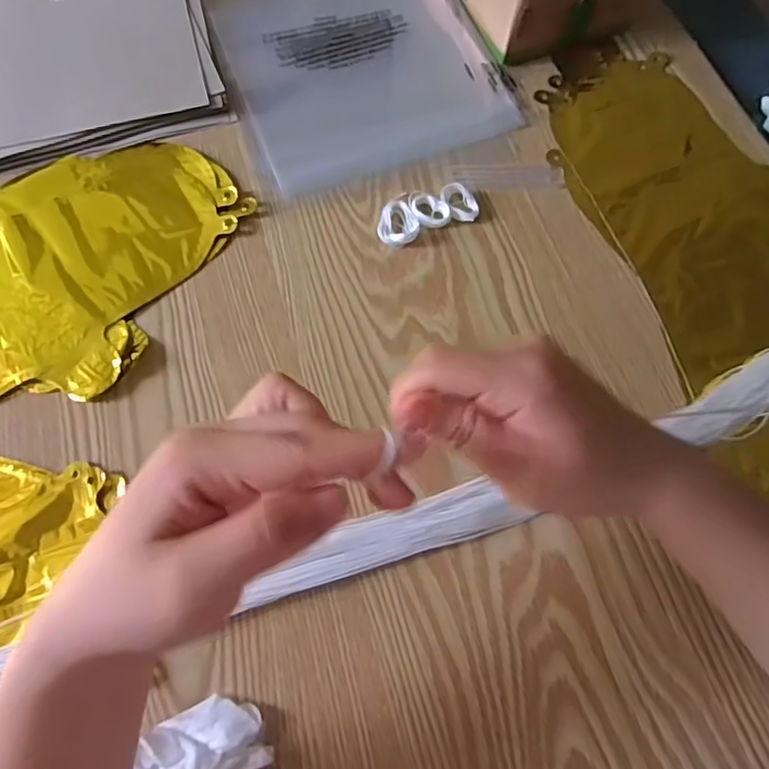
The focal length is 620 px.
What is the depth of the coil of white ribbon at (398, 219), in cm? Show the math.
Edge pixels: (399, 197), (399, 247)
Real size: about 3.6 cm
Size in the image = 247 - 197 = 50 px
Depth = focal length * real size / size in the image = 620 * 3.6 / 50 = 44.6 cm
